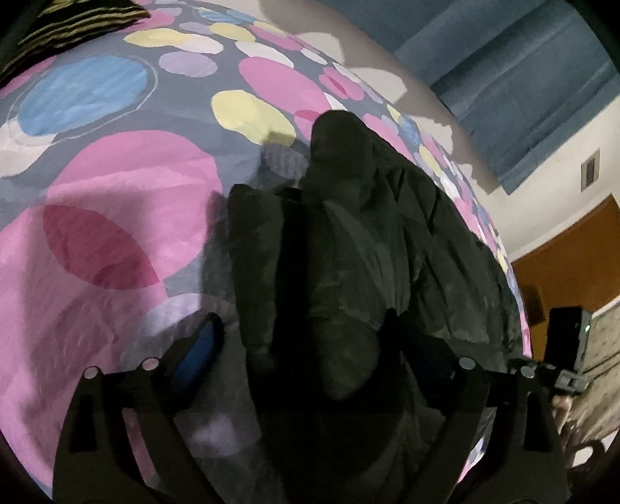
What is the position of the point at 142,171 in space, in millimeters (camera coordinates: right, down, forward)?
(-100, -47, 112)

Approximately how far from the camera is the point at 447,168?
661 mm

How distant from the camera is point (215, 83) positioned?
19.4 centimetres

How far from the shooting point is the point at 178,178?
0.409 feet

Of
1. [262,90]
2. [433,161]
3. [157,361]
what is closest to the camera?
[157,361]

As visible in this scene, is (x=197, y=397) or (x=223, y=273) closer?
(x=197, y=397)

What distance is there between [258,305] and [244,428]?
60mm

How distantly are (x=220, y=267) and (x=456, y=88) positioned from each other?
34.98 inches

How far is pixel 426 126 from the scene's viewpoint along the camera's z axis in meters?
0.828

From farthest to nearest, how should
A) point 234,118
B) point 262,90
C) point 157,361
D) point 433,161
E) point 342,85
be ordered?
point 433,161 → point 342,85 → point 262,90 → point 234,118 → point 157,361

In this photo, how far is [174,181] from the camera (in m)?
0.122

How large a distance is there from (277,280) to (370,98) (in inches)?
22.45

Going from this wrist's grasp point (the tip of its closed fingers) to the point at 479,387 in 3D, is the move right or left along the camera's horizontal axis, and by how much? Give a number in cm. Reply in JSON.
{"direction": "right", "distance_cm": 5.4}

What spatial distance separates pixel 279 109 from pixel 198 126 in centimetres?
11.6

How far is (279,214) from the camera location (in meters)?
0.112

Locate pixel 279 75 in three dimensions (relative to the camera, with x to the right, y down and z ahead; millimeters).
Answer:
(-46, -263, 288)

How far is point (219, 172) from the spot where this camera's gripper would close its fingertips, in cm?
10.7

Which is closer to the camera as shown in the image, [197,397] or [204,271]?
[197,397]

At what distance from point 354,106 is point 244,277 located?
445 mm

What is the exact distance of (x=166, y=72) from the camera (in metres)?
0.161

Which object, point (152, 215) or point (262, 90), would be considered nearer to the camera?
point (152, 215)

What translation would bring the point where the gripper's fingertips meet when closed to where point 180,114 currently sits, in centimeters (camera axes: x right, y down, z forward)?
(-10.4, -14.5, 1.9)

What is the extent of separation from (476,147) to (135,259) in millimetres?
1167

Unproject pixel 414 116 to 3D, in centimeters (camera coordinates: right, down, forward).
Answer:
(41.7, -54.1, 79.1)

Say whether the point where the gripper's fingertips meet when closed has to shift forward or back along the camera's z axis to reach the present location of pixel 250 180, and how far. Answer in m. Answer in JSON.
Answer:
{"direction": "forward", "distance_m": 0.030}

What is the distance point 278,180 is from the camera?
0.177 metres

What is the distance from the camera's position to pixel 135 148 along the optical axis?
0.377 feet
